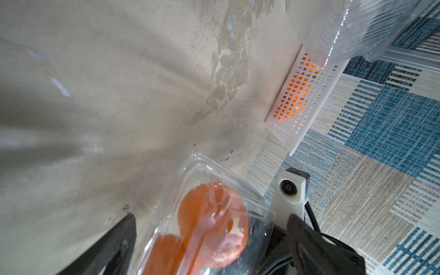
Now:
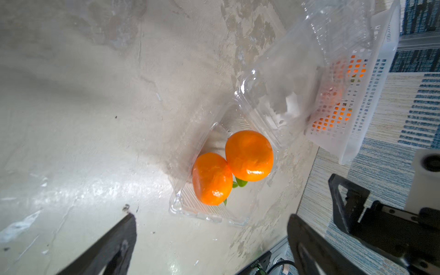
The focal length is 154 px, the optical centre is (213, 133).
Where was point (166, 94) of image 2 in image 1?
[76, 83]
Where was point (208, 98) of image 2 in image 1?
[170, 89]
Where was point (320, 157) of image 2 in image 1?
[268, 139]
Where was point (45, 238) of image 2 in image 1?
out of view
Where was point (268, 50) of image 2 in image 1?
[261, 24]
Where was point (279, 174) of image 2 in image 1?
[235, 161]
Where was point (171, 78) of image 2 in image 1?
[90, 47]
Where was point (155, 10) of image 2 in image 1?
out of view
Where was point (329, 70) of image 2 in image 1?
[300, 60]
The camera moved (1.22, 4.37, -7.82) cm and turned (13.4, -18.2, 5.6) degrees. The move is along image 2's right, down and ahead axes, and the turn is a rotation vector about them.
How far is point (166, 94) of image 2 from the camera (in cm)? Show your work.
In image 1: (76, 83)
Lens distortion: small
Without the rotation = (76, 83) rotated by (-13.4, 18.2, -5.6) degrees = (147, 135)
Shift in y = 135 - 94 = 41 px
Pixels from centre = 135 - 133 = 2 px
Depth = (focal length * move down - pixels from centre * move ahead) / shift = (154 * 4.37 - 2 * (-7.82)) / 41 = (672.98 - (-15.64)) / 41 = 688.62 / 41 = 16.8 cm
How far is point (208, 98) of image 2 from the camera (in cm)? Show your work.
In image 1: (170, 89)
Lens distortion: small
Without the rotation = (170, 89) rotated by (-13.4, 18.2, -5.6) degrees = (219, 129)
Shift in y = 129 - 98 = 31 px
Pixels from centre = 129 - 133 = -4 px
Depth = (focal length * move down - pixels from centre * move ahead) / shift = (154 * 4.37 - (-4) * (-7.82)) / 31 = (672.98 - 31.28) / 31 = 641.7 / 31 = 20.7 cm
